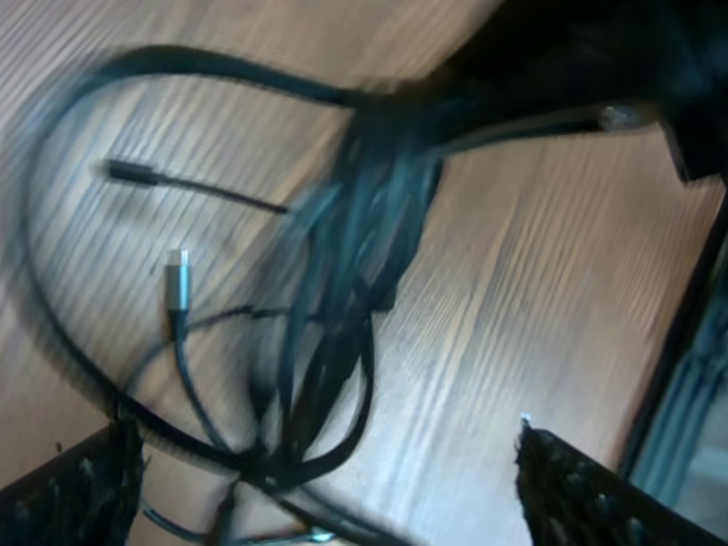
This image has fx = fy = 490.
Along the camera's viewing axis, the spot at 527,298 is 0.402 m out.
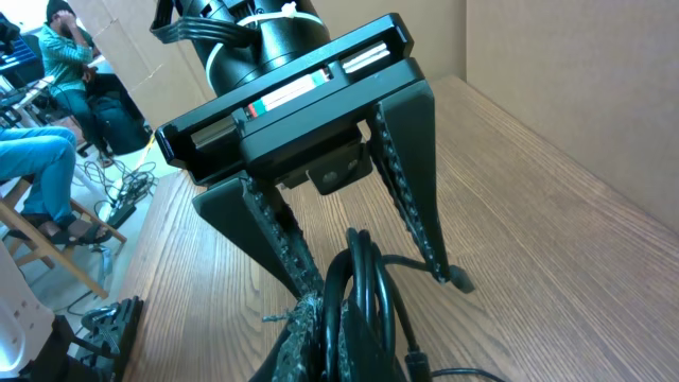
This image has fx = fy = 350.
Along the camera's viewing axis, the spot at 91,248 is 2.194 m out.
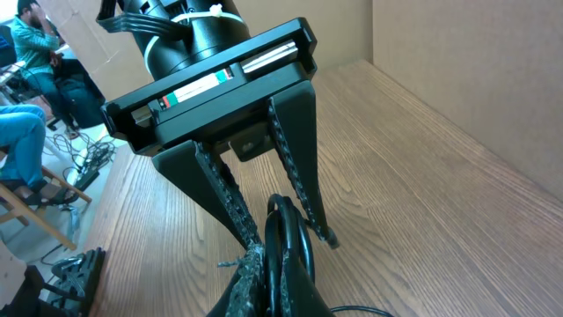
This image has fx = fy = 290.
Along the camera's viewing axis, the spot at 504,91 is 0.447 m out.
